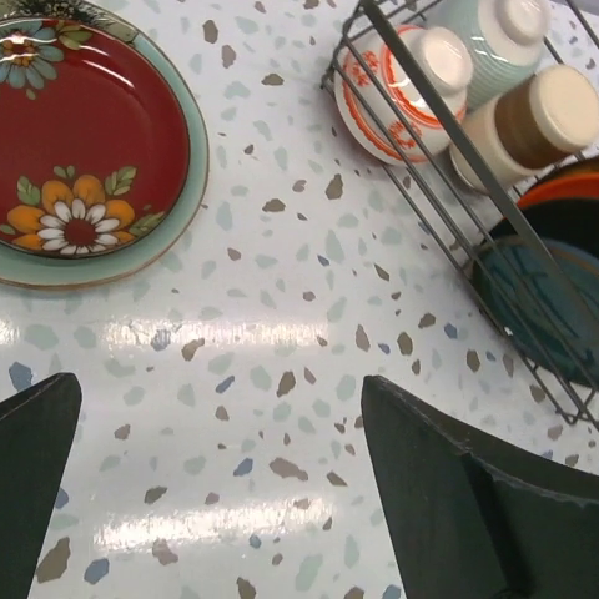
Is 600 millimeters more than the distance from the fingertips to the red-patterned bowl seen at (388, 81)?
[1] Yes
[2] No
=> 1
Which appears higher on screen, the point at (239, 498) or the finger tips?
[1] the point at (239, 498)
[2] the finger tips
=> 2
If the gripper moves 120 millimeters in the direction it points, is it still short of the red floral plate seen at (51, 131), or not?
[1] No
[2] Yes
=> 2
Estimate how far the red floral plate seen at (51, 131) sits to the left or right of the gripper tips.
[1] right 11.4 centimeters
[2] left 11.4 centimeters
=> 2
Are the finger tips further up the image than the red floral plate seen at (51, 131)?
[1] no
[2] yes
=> 1
